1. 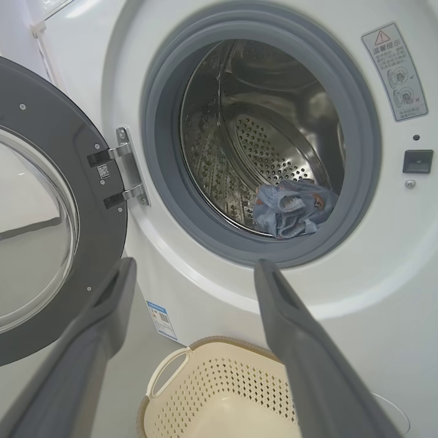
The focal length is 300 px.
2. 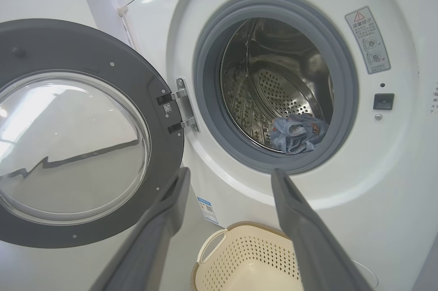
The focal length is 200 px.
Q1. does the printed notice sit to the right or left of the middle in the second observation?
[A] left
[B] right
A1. B

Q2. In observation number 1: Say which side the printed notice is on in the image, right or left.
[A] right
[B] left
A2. A

